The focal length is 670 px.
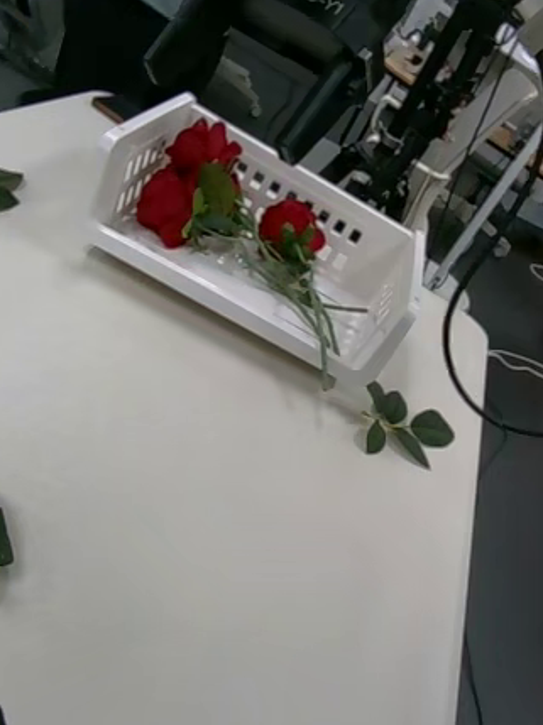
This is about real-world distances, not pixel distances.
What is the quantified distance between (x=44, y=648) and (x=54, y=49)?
215.0cm

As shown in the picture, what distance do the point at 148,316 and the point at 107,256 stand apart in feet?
0.33

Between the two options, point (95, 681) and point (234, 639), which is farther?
point (234, 639)

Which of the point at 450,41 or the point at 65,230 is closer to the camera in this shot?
the point at 65,230

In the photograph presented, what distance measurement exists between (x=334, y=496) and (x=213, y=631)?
19.5 cm

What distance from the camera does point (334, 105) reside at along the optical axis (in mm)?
377

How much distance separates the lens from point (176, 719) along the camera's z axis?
397 millimetres

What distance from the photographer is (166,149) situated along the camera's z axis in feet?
2.68

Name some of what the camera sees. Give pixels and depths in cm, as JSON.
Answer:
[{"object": "red flowers", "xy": [212, 196], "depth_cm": 78.6}]

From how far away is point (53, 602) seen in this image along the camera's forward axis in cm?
42.1

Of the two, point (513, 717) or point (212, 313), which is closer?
point (212, 313)

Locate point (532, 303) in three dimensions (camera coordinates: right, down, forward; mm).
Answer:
(1404, -319, 3519)

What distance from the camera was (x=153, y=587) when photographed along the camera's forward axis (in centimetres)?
46.0

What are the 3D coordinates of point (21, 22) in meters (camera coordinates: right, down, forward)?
(-0.720, -0.981, 1.997)

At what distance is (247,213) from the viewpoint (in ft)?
2.77

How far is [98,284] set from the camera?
69.4 cm

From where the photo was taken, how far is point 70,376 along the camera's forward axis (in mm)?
578

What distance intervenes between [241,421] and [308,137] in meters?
0.32
